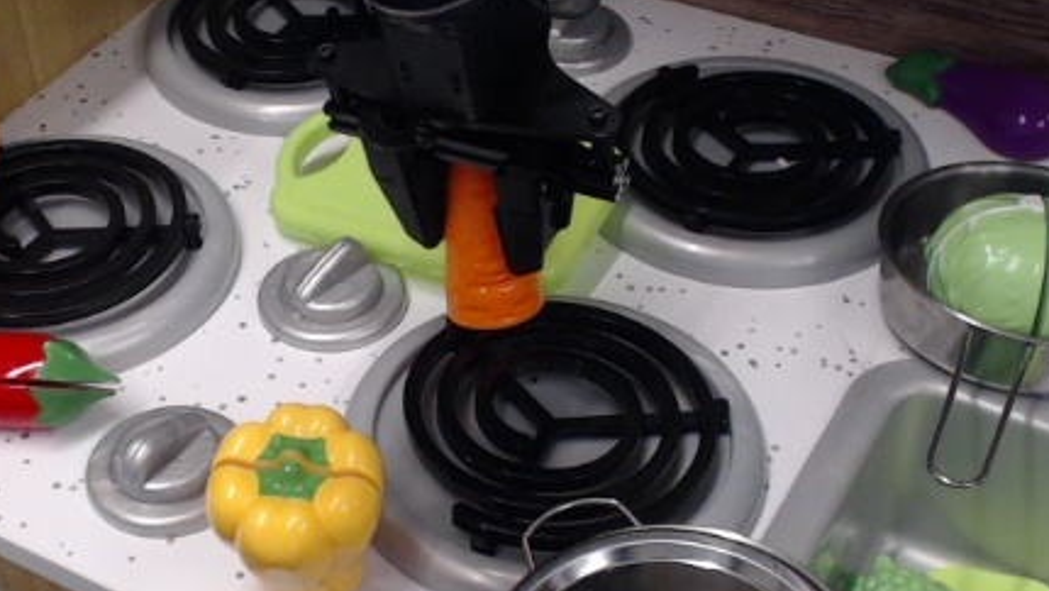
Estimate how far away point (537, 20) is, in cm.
43.5
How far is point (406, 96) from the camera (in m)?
0.431
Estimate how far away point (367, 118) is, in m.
0.454
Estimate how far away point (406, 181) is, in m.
0.463
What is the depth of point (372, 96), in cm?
45.4
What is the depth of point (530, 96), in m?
0.426
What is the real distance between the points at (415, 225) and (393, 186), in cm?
1.8
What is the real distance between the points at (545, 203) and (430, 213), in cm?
5.8
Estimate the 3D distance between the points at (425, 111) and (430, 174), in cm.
4.7
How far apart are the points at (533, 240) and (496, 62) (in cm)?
5.7
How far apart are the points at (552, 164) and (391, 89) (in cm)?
5.3
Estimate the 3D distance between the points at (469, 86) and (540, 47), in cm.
3.6
